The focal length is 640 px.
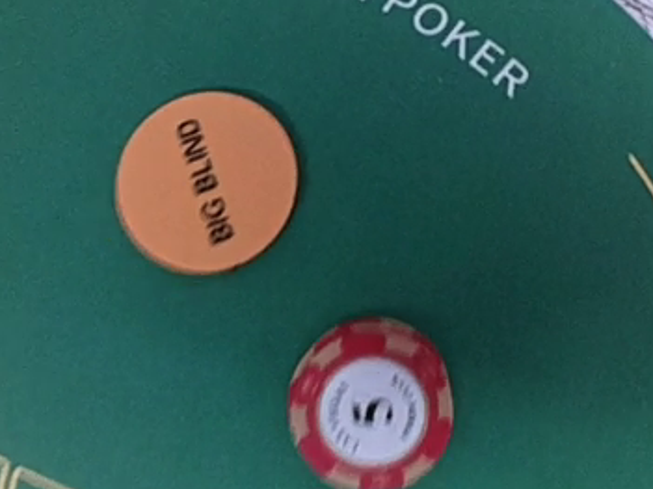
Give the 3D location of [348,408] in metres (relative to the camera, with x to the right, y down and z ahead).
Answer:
(0.005, 0.040, 0.154)

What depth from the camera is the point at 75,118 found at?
0.574 ft

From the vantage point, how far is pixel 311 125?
174 millimetres

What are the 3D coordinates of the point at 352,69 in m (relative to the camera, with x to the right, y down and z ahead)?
(0.007, -0.049, 0.176)

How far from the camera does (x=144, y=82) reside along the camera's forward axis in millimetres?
176

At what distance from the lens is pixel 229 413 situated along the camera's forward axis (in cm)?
16.3

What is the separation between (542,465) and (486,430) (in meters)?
0.02

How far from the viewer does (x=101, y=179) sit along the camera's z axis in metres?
0.17

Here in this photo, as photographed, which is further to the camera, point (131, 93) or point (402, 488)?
point (131, 93)

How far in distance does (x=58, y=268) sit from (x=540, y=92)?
146mm

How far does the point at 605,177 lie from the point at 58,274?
157 mm

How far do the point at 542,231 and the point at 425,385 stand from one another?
2.15 inches

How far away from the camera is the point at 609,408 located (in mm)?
162

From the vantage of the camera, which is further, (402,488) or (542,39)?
(542,39)

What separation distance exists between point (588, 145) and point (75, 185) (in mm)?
147

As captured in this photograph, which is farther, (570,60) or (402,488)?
(570,60)

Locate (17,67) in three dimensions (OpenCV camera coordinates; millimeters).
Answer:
(-96, -54, 178)

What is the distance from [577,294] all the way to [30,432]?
158 millimetres

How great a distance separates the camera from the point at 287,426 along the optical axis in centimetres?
16.2

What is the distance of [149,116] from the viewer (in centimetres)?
17.2

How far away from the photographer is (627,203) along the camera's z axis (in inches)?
6.72
